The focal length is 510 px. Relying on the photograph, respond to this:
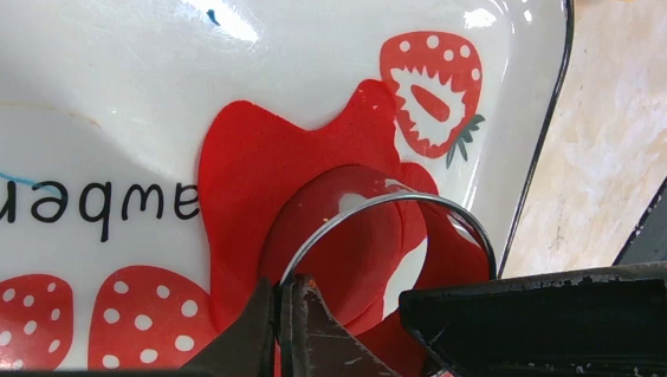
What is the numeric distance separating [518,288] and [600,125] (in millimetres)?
188

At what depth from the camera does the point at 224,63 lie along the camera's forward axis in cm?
14.2

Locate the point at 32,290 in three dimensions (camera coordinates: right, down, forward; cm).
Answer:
(-7.8, 2.6, 12.4)

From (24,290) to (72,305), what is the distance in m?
0.014

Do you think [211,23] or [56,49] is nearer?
[56,49]

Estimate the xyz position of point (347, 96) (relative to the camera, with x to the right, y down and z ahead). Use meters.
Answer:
(0.004, -0.031, 0.174)

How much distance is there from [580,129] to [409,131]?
135 mm

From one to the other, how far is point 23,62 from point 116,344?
8.2 centimetres

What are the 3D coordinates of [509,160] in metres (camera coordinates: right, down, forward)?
(0.081, -0.013, 0.247)

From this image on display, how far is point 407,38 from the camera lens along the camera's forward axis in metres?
0.184

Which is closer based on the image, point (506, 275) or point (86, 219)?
point (86, 219)

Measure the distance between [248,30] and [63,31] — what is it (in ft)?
0.162

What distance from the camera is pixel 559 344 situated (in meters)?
0.140

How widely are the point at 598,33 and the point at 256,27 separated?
0.652 feet

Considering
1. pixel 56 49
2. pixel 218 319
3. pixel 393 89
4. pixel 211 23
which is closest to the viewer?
pixel 56 49

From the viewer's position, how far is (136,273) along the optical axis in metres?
0.142

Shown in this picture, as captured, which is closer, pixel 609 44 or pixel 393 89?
pixel 393 89

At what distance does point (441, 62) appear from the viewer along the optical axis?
198 millimetres

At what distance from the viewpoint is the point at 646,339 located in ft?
0.411

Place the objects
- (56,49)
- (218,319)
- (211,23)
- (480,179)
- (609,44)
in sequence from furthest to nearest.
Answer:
(609,44) → (480,179) → (218,319) → (211,23) → (56,49)

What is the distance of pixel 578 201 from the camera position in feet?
1.019

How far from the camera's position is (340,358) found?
0.089m

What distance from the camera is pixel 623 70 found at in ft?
0.974
